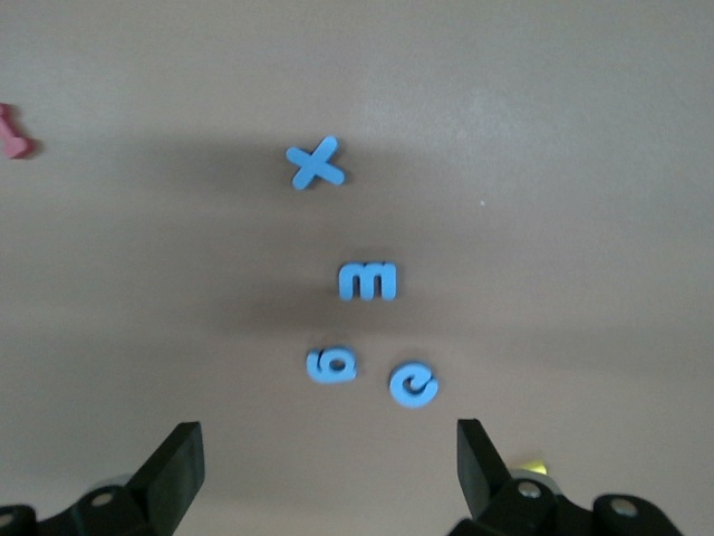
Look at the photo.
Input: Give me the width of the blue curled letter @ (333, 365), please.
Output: ~1.3 in
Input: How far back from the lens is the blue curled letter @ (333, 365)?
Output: ~11.9 in
